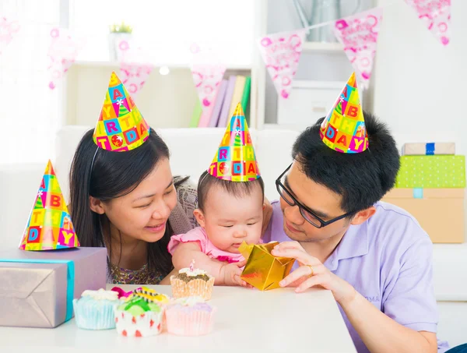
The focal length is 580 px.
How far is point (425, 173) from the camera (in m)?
2.688
